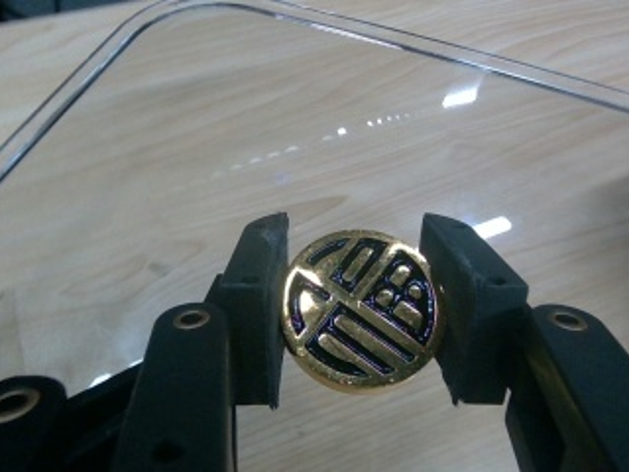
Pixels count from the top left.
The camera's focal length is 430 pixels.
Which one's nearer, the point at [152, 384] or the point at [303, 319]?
point at [152, 384]
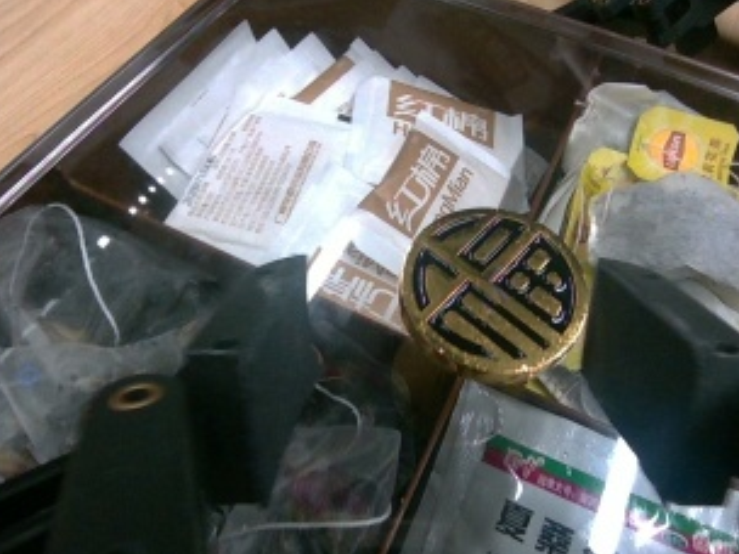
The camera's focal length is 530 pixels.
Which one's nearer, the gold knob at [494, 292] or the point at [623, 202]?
gold knob at [494, 292]
